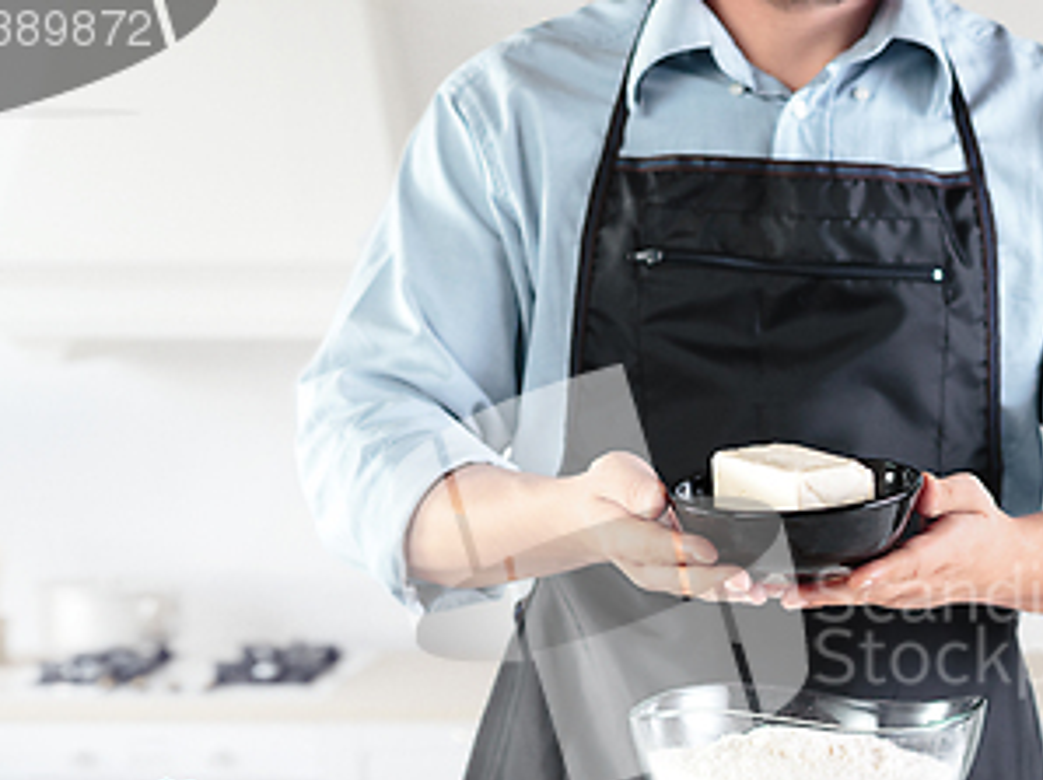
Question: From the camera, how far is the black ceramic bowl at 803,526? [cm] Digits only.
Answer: 156.1

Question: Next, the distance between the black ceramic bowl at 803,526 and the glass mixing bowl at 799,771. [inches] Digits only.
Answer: 5.9

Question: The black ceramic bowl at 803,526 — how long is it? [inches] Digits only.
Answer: 5.6

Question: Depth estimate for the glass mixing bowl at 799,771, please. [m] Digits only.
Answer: 1.568

